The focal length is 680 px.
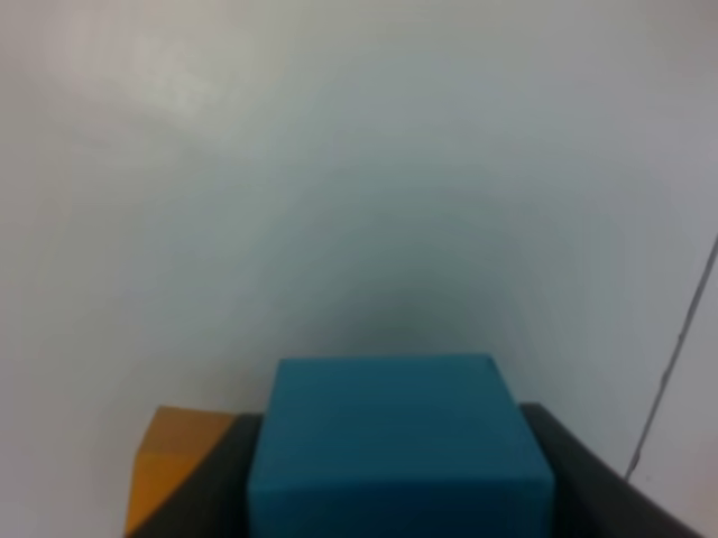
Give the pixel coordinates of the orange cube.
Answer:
(174, 460)

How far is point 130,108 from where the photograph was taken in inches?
9.59

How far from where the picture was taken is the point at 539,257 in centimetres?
28.0

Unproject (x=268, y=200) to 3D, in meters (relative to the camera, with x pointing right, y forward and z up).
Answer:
(-0.035, 0.259, 0.027)

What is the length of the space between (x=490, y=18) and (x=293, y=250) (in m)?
0.11

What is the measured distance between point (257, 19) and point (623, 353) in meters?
0.20

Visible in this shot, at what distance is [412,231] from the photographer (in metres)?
0.27

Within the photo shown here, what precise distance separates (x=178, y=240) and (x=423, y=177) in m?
0.10

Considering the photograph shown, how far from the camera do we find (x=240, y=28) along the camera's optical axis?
0.24 metres

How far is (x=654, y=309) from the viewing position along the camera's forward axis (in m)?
0.29

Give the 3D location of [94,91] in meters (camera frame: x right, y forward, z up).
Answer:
(-0.093, 0.240, 0.062)

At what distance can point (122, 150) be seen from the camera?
0.810 feet

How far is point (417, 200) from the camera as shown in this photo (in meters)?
0.27

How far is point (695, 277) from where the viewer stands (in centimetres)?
29.2

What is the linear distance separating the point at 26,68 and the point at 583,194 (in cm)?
21.2

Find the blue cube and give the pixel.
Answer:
[398, 443]
